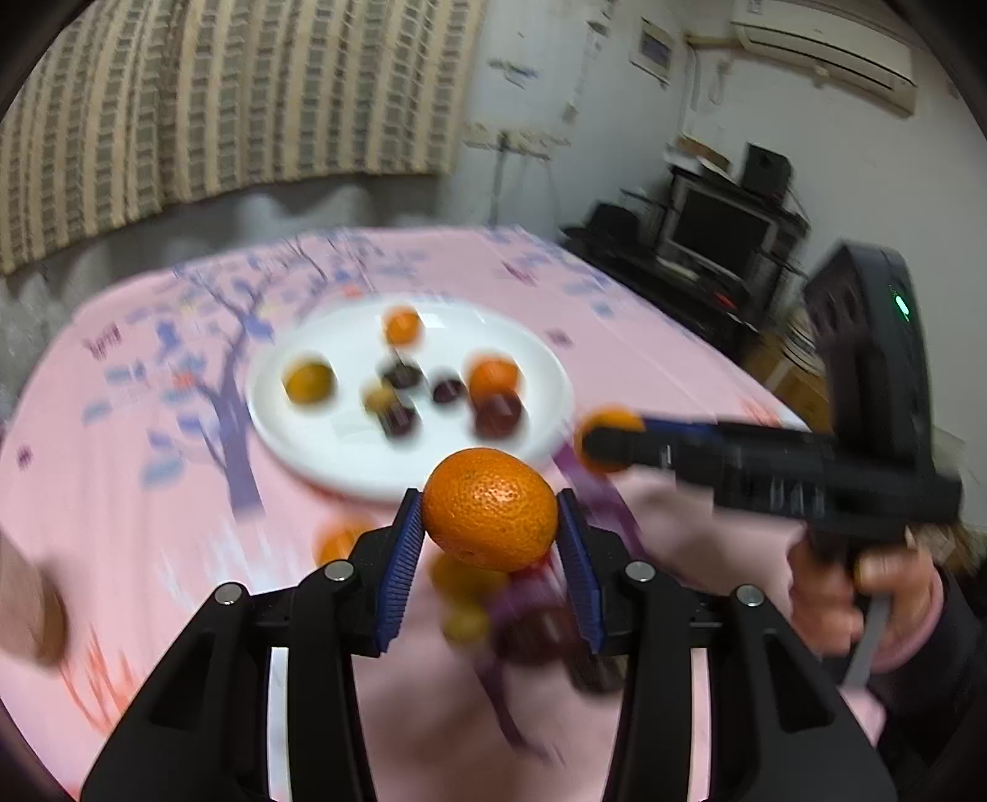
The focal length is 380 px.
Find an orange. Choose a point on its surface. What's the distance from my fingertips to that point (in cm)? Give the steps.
Where the fingertips would meet: pixel (487, 505), depth ≈ 13.1 cm
Orange: pixel (490, 516), depth ≈ 10.0 cm
Ahead = object depth − fingertip depth = 10.0 − 13.1 = -3.1 cm
Right of the fingertips ≈ 0.1 cm
Down from the fingertips ≈ -0.5 cm
Distance = √(ahead² + right² + down²) = √((-3.1)² + 0.1² + (-0.5)²) = 3.1 cm
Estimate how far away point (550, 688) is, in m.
0.153
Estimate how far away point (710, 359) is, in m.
0.441
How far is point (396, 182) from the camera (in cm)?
95.2
